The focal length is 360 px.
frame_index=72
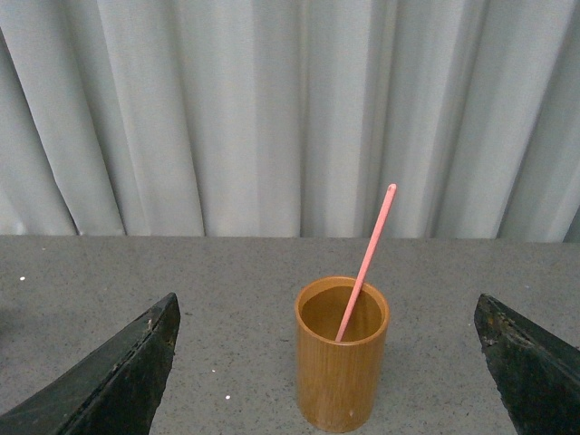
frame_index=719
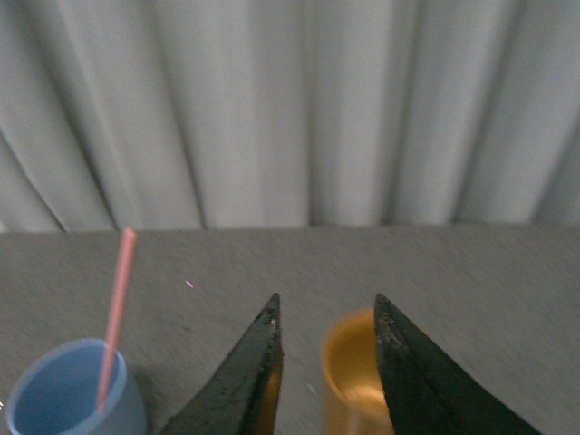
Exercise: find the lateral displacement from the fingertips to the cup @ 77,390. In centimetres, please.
My estimate is 18.4 cm to the left.

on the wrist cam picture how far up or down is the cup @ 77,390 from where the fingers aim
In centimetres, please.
That's 19.8 cm down, gripper frame.

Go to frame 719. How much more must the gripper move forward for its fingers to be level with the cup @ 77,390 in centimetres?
10.9 cm forward.

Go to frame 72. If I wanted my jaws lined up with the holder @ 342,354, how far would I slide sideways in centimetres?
About 3.2 cm to the right, I think.

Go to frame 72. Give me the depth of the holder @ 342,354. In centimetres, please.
It's 28.2 cm away.

